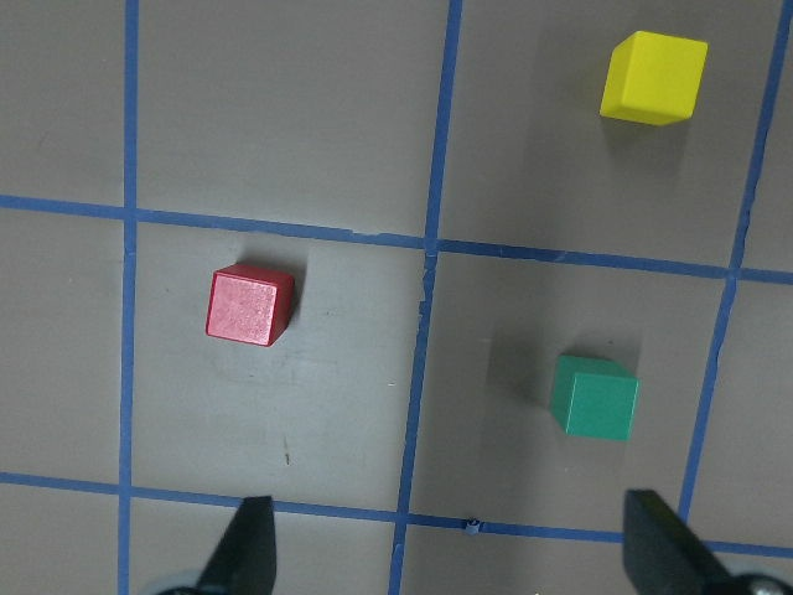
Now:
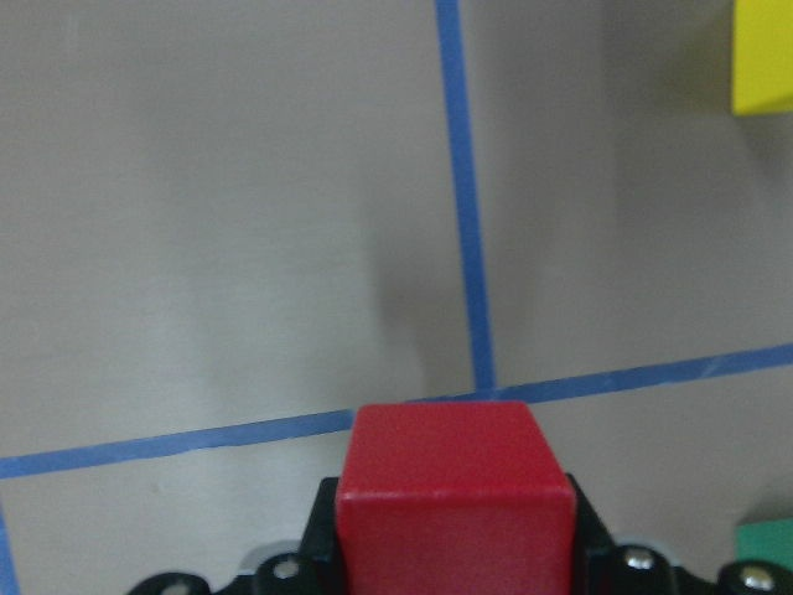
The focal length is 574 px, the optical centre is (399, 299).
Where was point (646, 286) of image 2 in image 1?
[533, 200]
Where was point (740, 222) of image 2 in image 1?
[594, 177]
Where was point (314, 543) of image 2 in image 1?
on the gripper
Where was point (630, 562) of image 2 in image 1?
on the gripper
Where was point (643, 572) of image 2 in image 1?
on the gripper
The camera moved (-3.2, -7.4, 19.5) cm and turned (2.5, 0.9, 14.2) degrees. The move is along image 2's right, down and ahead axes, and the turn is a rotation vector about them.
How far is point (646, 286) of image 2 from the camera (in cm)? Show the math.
Match in image 1: (533, 200)
Lens distortion: small
Corrected for the turn = (533, 200) rotated by (-2.5, -0.9, -14.2) degrees = (498, 197)
Disparity in x = 498 - 646 = -148 px
Pixels from centre = 498 - 399 = 99 px
Depth = (focal length · move right - pixels from centre · move ahead) / disparity = (574 · (-3.2) - 99 · 19.5) / (-148) = (-1836.8 - 1930.5) / (-148) = -3767.3 / (-148) = 25.5 cm
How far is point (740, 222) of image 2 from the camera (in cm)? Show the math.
Match in image 1: (594, 177)
Lens distortion: small
Corrected for the turn = (594, 177) rotated by (-2.5, -0.9, -14.2) degrees = (550, 161)
Disparity in x = 550 - 740 = -190 px
Pixels from centre = 550 - 399 = 151 px
Depth = (focal length · move right - pixels from centre · move ahead) / disparity = (574 · (-3.2) - 151 · 19.5) / (-190) = (-1836.8 - 2944.5) / (-190) = -4781.3 / (-190) = 25.2 cm
